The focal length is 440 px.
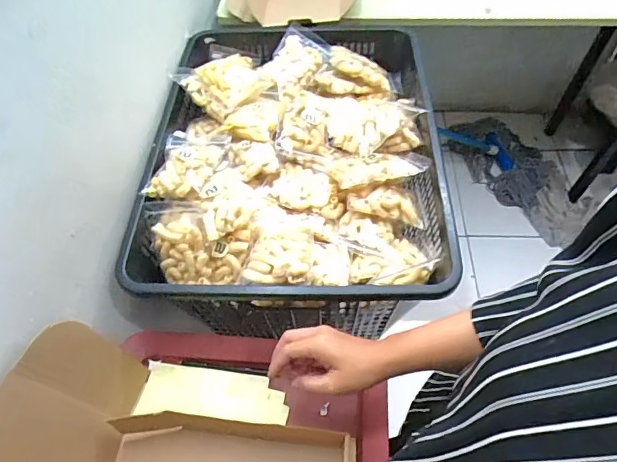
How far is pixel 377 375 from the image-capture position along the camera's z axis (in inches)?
16.92

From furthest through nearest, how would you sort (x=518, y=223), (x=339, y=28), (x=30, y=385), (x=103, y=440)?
(x=518, y=223) → (x=339, y=28) → (x=103, y=440) → (x=30, y=385)

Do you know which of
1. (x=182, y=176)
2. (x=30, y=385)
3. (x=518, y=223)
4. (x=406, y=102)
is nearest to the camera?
(x=30, y=385)

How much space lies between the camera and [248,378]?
58.5 centimetres

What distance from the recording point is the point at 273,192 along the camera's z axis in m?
0.670

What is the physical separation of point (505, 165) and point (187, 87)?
4.631 feet

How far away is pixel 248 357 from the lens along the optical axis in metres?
0.603

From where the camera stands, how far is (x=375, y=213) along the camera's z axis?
641 mm

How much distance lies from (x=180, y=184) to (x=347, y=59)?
39.8cm

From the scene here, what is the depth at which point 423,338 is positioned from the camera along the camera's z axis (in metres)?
0.428

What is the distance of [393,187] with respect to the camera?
0.665m

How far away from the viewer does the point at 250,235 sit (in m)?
0.587

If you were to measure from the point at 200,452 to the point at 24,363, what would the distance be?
234 mm

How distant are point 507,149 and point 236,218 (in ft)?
5.040

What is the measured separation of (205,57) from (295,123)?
1.003ft

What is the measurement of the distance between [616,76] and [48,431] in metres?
2.039

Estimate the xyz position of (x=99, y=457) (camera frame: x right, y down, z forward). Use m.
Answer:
(-0.246, 0.267, 0.516)

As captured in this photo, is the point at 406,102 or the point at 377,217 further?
the point at 406,102

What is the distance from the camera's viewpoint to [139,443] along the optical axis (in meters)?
0.542

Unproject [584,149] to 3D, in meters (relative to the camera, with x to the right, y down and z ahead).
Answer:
(1.142, -0.340, 1.813)

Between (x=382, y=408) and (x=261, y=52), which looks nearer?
(x=382, y=408)

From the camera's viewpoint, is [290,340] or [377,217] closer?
[290,340]

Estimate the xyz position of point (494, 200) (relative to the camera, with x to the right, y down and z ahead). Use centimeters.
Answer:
(70.3, -11.4, 165.7)
